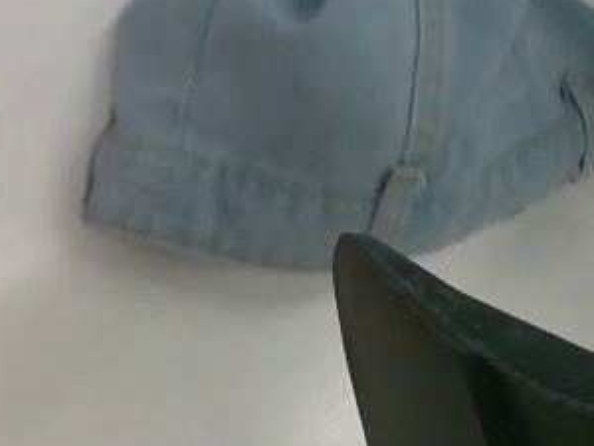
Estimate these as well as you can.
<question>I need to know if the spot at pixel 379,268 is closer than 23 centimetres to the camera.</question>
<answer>yes</answer>
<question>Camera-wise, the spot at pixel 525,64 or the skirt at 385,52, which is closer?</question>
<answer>skirt at 385,52</answer>
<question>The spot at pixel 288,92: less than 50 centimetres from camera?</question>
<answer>yes</answer>
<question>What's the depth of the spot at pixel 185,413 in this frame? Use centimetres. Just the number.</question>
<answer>35.5</answer>
